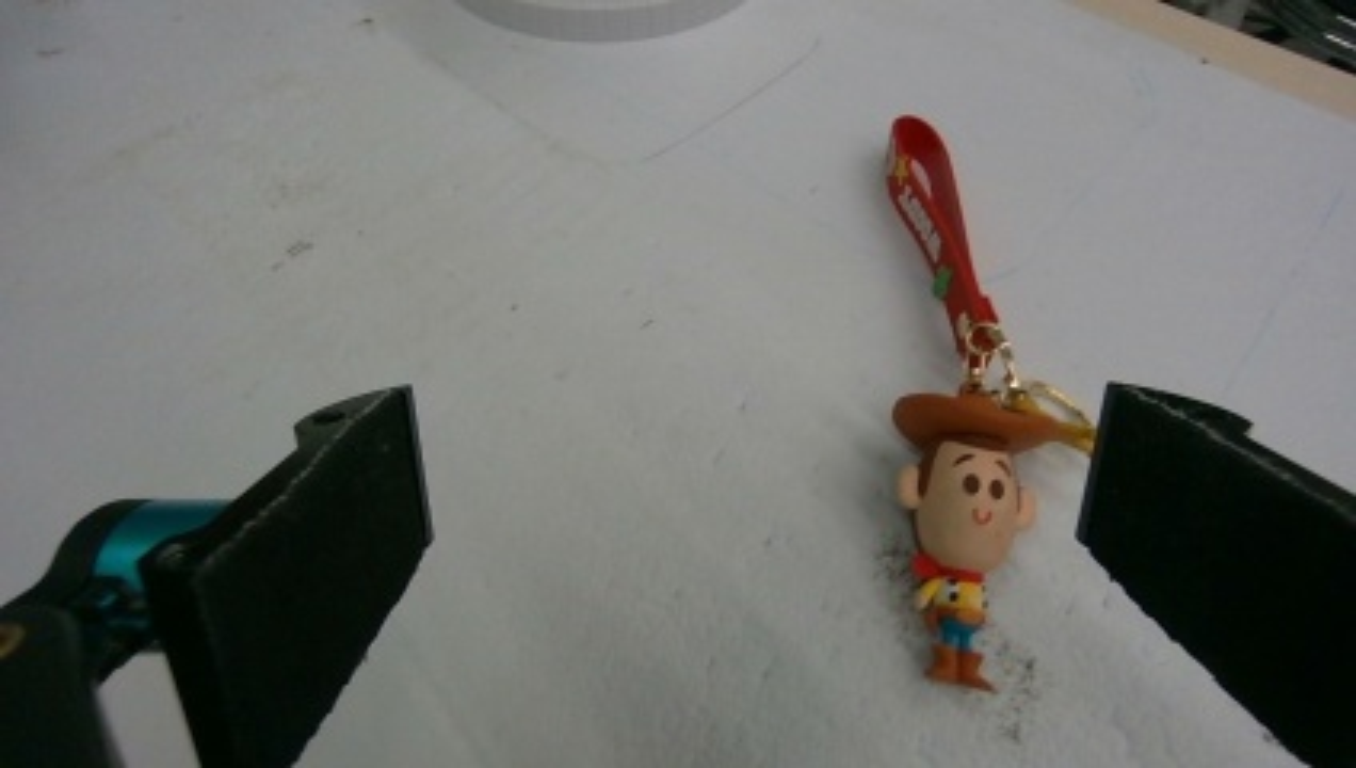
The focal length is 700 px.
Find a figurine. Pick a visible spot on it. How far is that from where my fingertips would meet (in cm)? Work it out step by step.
Where the fingertips would meet: at (732, 423), depth ~ 11.2 cm
Figurine: at (964, 494), depth ~ 17.0 cm
Ahead = object depth - fingertip depth = 17.0 - 11.2 = 5.8 cm
Right of the fingertips ~ 6.1 cm
Down from the fingertips ~ 2.1 cm
Total distance = sqrt(ahead**2 + right**2 + down**2) = sqrt(5.8**2 + 6.1**2 + 2.1**2) = 8.7 cm
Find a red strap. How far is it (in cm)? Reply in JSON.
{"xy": [919, 180], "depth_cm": 23.8}
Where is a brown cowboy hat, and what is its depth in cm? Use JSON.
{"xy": [935, 417], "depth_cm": 17.9}
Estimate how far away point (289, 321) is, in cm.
22.0
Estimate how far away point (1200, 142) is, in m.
0.279
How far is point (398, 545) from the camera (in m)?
0.085
